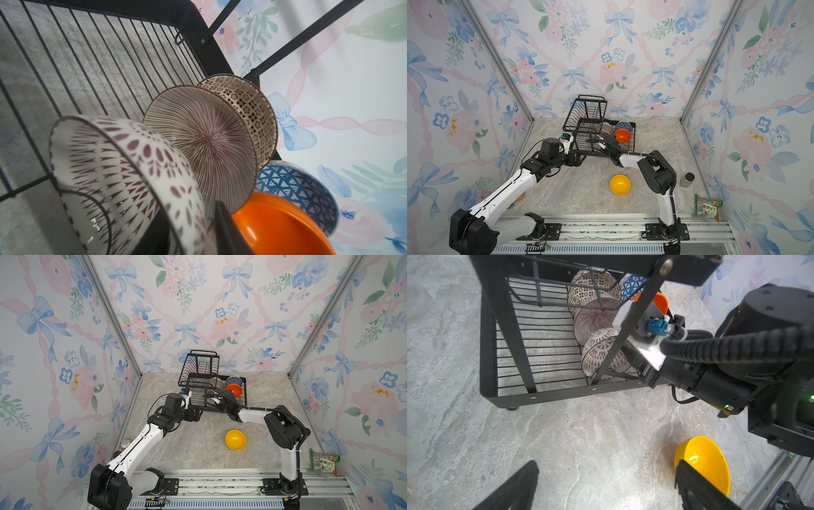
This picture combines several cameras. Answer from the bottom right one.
[request] Is the black-and-white patterned bowl at (600, 352) less than 10 in from where the fingers end?
(A) No
(B) Yes
[reply] B
[request] In this image, how far are the gripper's fingertips from the yellow bowl at (704, 458)?
(A) 50.3 in
(B) 101.3 in
(C) 12.4 in
(D) 25.0 in
[reply] C
